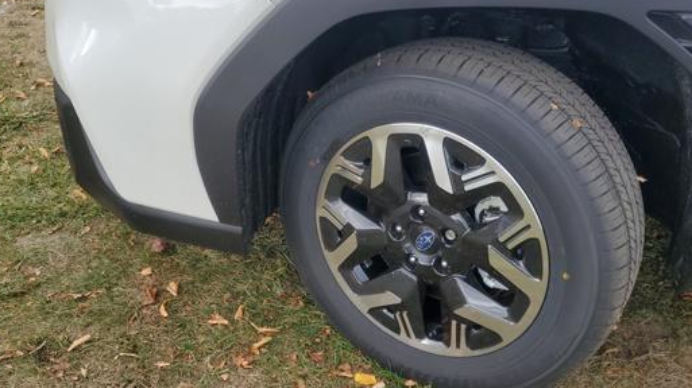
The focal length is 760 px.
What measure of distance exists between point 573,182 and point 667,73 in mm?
486

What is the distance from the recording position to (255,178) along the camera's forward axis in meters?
2.27

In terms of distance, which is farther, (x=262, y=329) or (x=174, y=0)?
(x=262, y=329)

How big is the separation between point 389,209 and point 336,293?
1.20 ft

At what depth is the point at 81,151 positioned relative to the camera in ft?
7.51

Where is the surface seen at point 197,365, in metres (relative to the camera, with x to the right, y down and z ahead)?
(-0.47, 0.55, 2.44)

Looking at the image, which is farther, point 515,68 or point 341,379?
point 341,379

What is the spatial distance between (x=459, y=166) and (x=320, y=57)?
55 cm

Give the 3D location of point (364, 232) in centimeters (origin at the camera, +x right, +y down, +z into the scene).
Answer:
(5, 11, 213)

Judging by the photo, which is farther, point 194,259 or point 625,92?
point 194,259

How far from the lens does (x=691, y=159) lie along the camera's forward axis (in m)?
2.01

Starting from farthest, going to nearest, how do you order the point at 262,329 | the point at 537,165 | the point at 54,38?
1. the point at 262,329
2. the point at 54,38
3. the point at 537,165

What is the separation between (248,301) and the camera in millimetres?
2704

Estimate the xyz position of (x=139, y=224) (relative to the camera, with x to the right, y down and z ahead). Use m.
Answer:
(-0.64, 0.09, 2.36)

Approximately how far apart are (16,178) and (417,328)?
2.12 m

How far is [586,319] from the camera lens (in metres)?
1.93

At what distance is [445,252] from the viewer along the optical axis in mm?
2058

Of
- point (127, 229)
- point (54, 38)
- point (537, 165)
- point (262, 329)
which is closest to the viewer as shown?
point (537, 165)

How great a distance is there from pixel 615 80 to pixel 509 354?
87cm

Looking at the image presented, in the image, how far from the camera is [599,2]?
166 centimetres

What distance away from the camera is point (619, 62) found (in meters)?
2.07

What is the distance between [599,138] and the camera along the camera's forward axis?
186 centimetres

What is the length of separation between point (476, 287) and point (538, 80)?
23.3 inches
